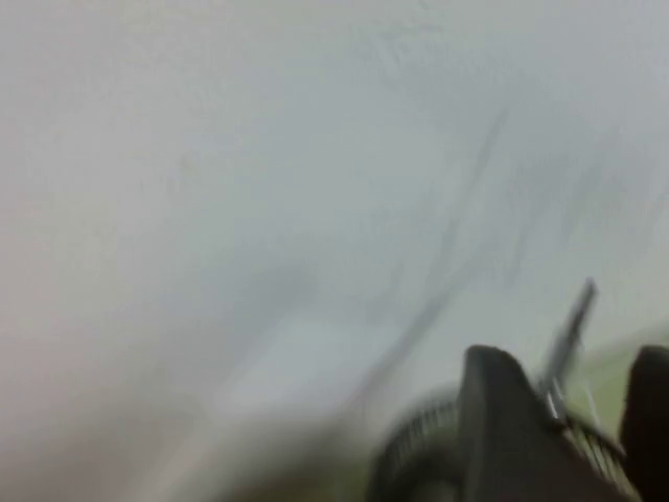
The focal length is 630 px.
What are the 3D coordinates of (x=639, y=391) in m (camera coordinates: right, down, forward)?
(0.054, 0.022, 0.112)

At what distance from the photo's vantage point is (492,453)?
2.88 inches

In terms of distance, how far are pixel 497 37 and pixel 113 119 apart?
10.1cm

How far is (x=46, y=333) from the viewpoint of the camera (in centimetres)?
14.8

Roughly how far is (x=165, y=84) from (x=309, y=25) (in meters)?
0.035

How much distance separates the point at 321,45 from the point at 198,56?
29 mm

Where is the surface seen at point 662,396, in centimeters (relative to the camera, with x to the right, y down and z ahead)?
(5.4, 2.1, 10.4)

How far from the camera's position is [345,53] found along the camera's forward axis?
15.0 cm

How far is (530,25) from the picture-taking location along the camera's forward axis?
17.1 centimetres

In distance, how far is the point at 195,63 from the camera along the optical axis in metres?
0.134

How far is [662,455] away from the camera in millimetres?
104

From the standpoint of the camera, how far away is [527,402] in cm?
8.8

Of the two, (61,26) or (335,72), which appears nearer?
(61,26)

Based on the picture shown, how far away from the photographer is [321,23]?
0.143m

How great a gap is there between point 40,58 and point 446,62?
0.098 metres

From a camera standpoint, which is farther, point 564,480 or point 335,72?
point 335,72

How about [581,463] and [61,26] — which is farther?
[61,26]
